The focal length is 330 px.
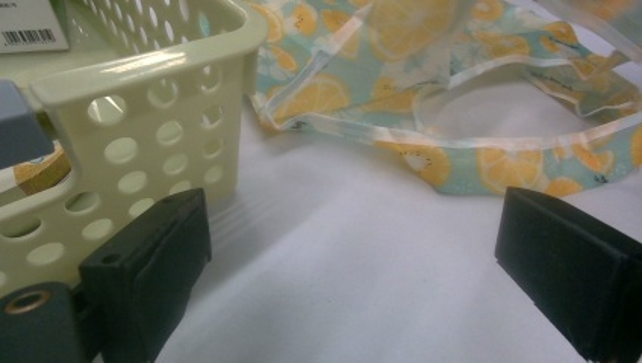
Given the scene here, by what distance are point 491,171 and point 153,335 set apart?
17.1 cm

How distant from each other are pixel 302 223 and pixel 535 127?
0.669 feet

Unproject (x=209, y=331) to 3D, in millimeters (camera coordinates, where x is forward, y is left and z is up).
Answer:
(116, 39, -54)

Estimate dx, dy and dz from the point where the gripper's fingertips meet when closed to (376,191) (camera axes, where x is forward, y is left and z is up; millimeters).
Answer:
(62, -19, 1)

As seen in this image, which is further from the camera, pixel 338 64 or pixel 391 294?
pixel 338 64

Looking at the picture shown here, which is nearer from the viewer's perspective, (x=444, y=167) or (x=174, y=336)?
(x=174, y=336)

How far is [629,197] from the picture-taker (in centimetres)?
21.2

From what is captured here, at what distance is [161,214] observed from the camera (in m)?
0.075

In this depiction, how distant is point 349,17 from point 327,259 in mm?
232

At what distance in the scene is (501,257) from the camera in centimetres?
8.9

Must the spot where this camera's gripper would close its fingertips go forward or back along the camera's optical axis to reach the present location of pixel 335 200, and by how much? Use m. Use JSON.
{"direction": "forward", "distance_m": 0.054}

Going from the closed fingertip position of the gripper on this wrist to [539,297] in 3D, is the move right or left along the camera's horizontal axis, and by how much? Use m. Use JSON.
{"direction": "right", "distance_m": 0.041}

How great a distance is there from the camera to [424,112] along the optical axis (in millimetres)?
228

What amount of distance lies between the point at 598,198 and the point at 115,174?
26.2cm

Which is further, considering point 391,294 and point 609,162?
point 609,162

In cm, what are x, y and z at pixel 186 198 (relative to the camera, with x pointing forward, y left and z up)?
(8.2, 3.3, -0.5)

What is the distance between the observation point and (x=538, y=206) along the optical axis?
0.077 m

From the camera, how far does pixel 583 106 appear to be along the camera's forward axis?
0.269 meters

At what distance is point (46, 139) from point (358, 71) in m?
0.177

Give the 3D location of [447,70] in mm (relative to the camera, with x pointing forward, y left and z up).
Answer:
(248, -97, 84)

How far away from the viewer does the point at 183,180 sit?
12.4cm

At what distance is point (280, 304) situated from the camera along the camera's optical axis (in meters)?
0.127

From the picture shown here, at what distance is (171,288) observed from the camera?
7.0 cm

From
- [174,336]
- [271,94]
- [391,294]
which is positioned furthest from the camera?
[271,94]

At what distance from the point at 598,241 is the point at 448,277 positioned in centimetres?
9.2

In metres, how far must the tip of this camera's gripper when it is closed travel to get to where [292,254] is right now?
0.045

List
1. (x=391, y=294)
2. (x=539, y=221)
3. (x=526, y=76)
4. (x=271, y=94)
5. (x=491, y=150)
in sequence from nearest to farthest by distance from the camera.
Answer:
(x=539, y=221)
(x=391, y=294)
(x=491, y=150)
(x=271, y=94)
(x=526, y=76)
